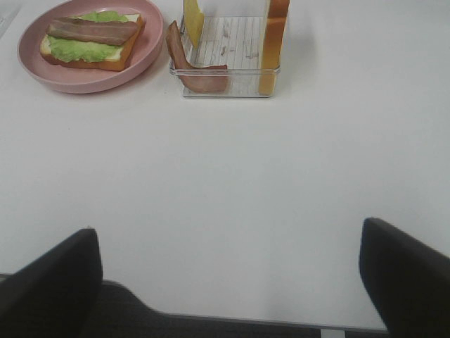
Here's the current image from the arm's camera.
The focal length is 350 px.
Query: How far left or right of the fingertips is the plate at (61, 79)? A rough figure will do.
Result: Left by 0.21 meters
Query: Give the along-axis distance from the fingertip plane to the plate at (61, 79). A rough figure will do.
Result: 0.39 meters
